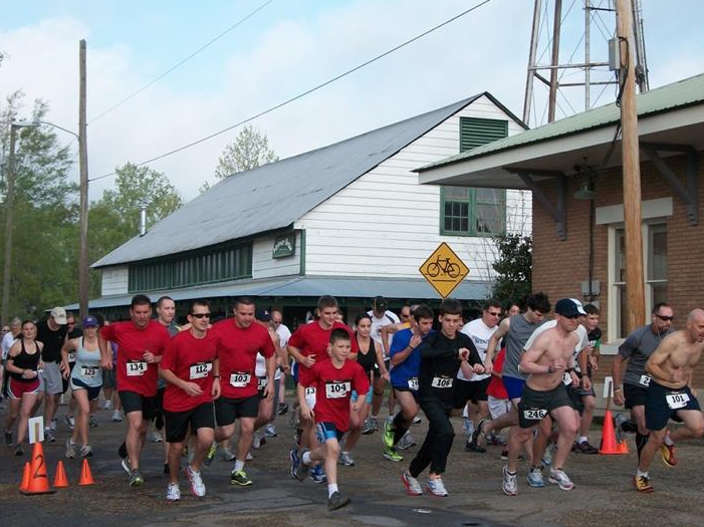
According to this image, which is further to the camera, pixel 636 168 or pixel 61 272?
pixel 61 272

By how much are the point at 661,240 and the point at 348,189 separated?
17709mm

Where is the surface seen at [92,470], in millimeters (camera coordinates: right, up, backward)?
(-2987, -2385, -13706)

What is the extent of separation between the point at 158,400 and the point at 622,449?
5.96 m

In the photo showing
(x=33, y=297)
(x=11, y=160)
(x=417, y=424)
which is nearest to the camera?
(x=417, y=424)

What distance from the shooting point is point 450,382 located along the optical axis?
11.5 m

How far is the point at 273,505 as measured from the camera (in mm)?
10651

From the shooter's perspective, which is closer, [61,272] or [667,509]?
[667,509]

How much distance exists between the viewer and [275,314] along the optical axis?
61.1 ft

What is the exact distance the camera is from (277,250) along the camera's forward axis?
37.7m

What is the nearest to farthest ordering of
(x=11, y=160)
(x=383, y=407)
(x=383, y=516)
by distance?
(x=383, y=516) < (x=383, y=407) < (x=11, y=160)

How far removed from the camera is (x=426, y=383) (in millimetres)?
11377

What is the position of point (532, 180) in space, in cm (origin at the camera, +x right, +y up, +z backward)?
(344, 159, -2256)

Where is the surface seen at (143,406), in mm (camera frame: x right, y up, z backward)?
(-2229, -1522, -12682)

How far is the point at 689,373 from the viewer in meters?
11.2

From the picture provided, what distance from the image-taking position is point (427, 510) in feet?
33.4

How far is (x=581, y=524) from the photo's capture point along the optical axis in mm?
9397

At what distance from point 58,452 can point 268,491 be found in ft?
17.0

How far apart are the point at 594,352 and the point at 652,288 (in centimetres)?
409

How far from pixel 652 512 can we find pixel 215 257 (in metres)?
35.2

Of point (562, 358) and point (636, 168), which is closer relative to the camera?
point (562, 358)

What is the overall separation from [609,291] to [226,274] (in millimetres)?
23293

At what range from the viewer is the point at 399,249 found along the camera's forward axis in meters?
37.8
